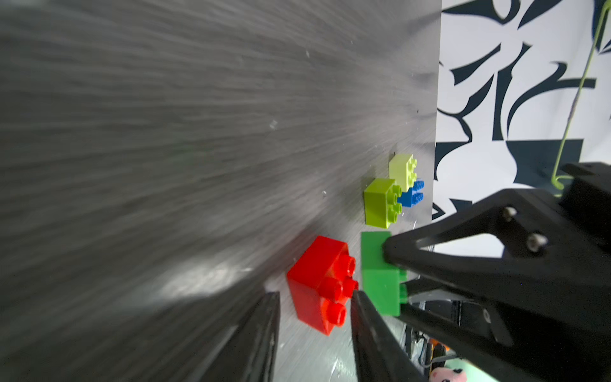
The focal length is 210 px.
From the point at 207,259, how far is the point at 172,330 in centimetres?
2.0

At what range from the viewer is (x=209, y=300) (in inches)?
2.84

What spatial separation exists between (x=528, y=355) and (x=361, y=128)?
0.14 metres

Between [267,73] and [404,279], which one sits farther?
[404,279]

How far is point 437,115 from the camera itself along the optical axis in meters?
0.62

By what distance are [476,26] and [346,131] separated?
0.64 meters

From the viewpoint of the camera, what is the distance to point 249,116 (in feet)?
0.26

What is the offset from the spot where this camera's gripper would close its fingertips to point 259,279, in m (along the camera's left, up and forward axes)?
(0.022, 0.013, -0.006)

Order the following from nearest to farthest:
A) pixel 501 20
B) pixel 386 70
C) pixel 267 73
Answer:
pixel 267 73 < pixel 386 70 < pixel 501 20

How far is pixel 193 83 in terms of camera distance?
2.48 inches

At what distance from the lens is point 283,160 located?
9.7 cm

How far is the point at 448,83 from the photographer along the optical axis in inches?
23.06

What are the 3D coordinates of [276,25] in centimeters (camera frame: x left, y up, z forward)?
(1.4, 6.1, 8.7)

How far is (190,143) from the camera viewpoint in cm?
6.4

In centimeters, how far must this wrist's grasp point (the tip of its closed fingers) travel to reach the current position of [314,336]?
5.0

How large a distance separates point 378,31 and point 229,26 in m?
0.16

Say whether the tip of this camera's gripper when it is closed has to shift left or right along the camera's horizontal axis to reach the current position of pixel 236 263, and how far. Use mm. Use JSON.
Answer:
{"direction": "left", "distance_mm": 28}

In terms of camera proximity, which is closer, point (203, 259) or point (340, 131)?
point (203, 259)

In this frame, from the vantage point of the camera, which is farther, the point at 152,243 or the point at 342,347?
the point at 342,347

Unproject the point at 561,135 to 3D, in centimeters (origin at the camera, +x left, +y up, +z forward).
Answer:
(-58.6, 10.6, 49.7)

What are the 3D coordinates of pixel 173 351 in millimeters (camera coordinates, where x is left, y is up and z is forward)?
(41, -47, 64)

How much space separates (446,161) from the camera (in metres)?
0.64

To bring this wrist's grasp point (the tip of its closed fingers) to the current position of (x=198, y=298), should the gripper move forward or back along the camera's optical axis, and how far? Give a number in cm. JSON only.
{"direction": "back", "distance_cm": 2.6}

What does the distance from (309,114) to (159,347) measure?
10.0cm

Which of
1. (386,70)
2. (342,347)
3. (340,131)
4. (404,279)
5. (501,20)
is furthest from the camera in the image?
(501,20)

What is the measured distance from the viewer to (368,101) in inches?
6.82

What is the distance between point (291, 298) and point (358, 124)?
0.12 metres
